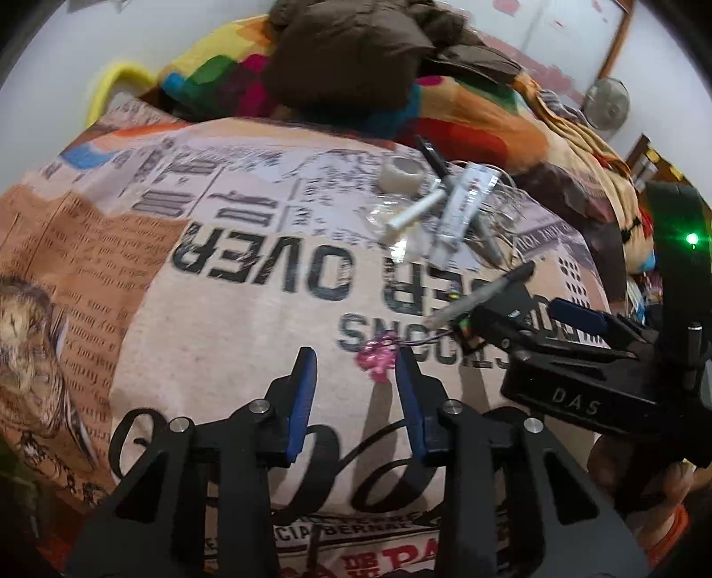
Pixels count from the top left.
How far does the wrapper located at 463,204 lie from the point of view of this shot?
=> 18.8 centimetres
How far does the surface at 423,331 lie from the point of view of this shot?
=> 15.6 centimetres
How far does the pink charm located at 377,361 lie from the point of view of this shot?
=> 14.1 centimetres
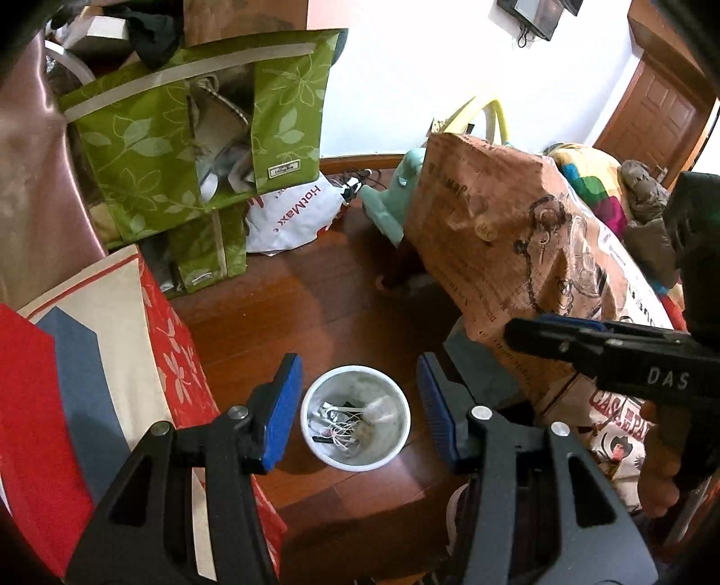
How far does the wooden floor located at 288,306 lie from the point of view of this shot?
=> 70.0 centimetres
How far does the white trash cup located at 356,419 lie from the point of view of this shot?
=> 57.0 centimetres
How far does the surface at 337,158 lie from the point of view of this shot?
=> 101.6 centimetres
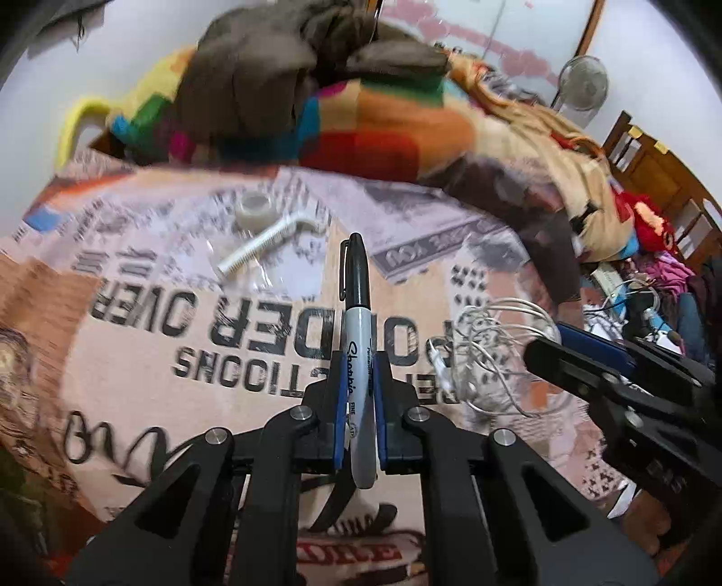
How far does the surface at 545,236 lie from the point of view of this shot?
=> 35.1 centimetres
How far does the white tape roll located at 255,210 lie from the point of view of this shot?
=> 22.2 centimetres
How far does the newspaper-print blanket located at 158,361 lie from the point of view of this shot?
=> 15.8 centimetres
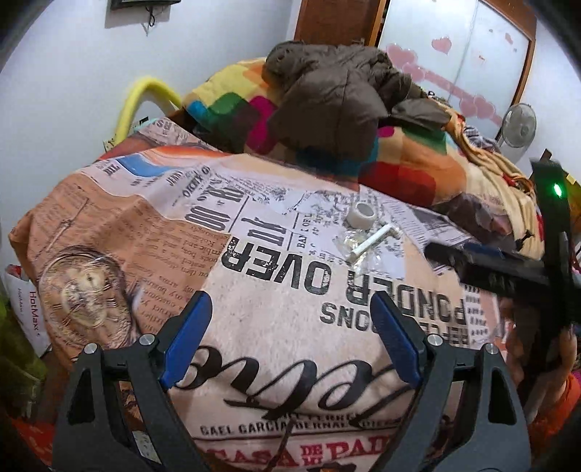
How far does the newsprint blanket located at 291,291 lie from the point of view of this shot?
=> 22.1 centimetres
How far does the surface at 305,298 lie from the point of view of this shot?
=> 21.8 centimetres
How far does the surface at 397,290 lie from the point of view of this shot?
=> 23.9 centimetres
